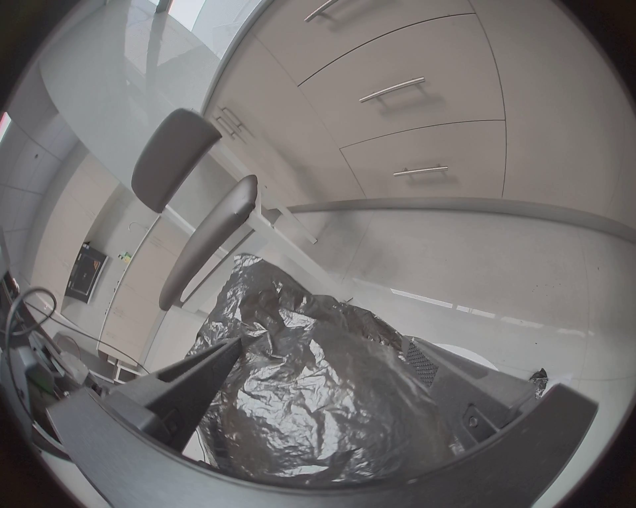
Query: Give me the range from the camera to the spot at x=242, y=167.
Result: The distance from the camera to the spot at x=242, y=167 is 53.7 cm.
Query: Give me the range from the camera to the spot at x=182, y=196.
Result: The distance from the camera to the spot at x=182, y=196 is 78.3 cm.
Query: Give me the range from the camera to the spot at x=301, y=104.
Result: The distance from the camera to the spot at x=301, y=104 is 39.2 cm.
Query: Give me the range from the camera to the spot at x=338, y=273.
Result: The distance from the camera to the spot at x=338, y=273 is 65.3 cm.
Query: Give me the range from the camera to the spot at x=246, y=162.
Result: The distance from the camera to the spot at x=246, y=162 is 77.3 cm.
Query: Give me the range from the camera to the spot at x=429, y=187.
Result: The distance from the camera to the spot at x=429, y=187 is 43.8 cm.
